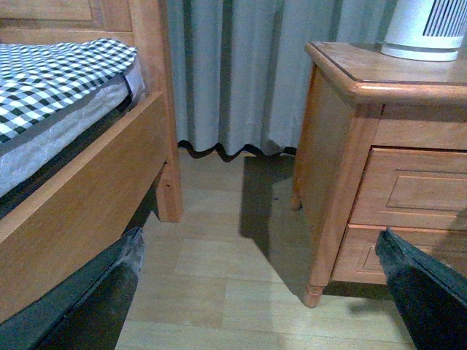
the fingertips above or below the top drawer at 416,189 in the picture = below
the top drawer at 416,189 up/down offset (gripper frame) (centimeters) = 16.4 down
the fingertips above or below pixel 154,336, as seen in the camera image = above
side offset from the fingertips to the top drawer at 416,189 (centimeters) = 26.9 right
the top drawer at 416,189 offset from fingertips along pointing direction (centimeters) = 29.3
